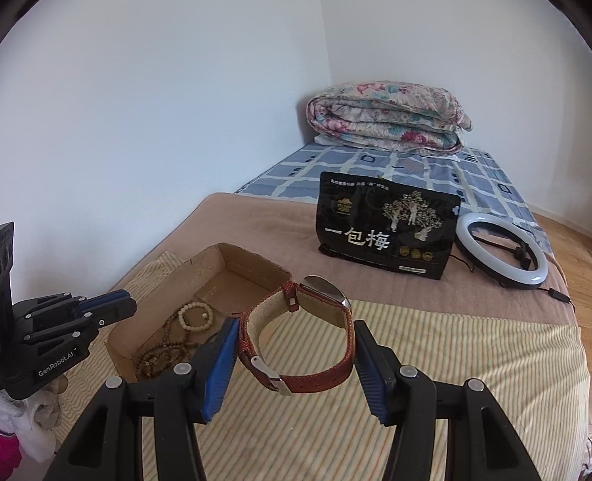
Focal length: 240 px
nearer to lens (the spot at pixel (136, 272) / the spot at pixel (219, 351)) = the spot at pixel (219, 351)
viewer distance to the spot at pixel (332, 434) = 20.1 centimeters
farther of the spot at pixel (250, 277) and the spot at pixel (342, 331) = the spot at pixel (250, 277)
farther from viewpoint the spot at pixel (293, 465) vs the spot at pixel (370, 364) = the spot at pixel (293, 465)
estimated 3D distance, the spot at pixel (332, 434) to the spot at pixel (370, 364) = 20.8 centimeters
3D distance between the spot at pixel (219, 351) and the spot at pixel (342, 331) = 26.4 centimeters
